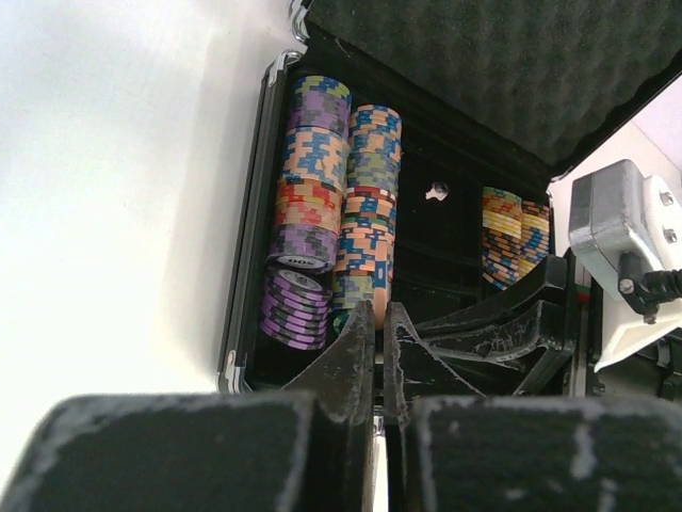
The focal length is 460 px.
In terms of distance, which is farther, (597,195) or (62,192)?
(62,192)

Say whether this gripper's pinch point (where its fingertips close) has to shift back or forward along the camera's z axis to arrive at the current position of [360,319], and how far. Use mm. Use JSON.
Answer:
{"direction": "back", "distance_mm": 25}

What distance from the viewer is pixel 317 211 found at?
25.9cm

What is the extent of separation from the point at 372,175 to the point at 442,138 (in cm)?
8.9

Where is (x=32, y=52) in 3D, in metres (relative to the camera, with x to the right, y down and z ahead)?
(-0.149, -0.099, 0.237)

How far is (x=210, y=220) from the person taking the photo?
274 millimetres

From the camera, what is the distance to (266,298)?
0.827 feet

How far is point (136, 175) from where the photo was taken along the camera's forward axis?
25.5cm

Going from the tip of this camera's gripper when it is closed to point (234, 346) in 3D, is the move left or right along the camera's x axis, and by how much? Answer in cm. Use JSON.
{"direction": "left", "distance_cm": 6.5}

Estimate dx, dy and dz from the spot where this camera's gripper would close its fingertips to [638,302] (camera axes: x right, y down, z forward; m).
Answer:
(0.092, -0.002, 0.003)

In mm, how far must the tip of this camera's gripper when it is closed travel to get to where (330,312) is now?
124

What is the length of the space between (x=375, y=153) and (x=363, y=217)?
4.4cm

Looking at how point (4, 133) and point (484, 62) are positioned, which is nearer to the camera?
point (4, 133)

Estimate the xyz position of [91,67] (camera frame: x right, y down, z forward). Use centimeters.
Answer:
(-12.9, -9.8, 25.1)

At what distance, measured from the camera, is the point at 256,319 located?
24.5cm

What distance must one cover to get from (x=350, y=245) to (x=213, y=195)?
0.085 meters

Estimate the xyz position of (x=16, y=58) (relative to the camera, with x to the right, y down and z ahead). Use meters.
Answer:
(-0.154, -0.094, 0.233)

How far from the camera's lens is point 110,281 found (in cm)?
23.9

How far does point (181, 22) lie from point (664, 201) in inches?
10.85

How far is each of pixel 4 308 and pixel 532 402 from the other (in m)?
0.243

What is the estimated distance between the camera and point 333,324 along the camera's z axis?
27.0 centimetres

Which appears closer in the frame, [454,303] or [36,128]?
[36,128]

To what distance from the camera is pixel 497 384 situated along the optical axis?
0.253 metres

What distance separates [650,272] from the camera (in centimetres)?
14.6

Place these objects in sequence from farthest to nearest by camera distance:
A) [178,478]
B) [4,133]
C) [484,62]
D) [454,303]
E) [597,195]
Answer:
[454,303], [484,62], [4,133], [597,195], [178,478]

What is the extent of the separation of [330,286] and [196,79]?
0.148 metres

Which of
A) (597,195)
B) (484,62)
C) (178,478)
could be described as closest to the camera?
(178,478)
